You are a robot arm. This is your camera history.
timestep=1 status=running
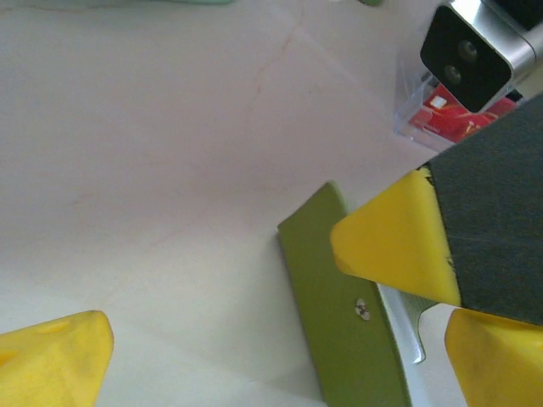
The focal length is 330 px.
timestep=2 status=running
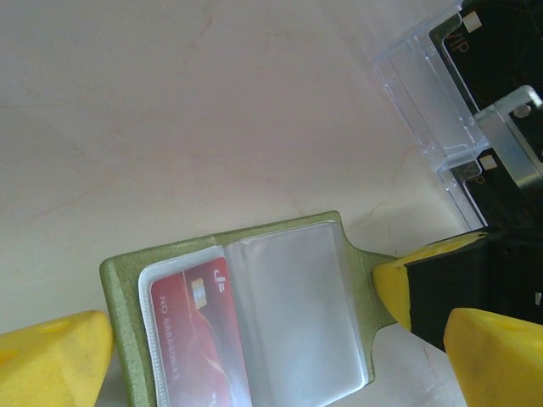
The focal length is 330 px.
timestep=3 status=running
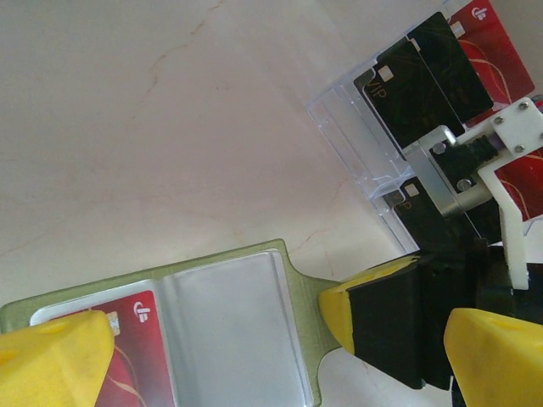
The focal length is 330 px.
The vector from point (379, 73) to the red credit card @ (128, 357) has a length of 26 centimetres.
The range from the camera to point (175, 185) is 21 centimetres.
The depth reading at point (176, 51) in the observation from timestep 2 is 18 centimetres.
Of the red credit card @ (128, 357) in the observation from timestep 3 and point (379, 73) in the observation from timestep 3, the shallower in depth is the red credit card @ (128, 357) in the observation from timestep 3.
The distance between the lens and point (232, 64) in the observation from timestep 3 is 25 centimetres.
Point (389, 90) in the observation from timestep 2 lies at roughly 25 centimetres from the camera.
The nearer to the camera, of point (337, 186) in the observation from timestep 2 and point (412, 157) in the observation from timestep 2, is point (337, 186) in the observation from timestep 2.
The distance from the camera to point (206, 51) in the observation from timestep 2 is 18 centimetres.
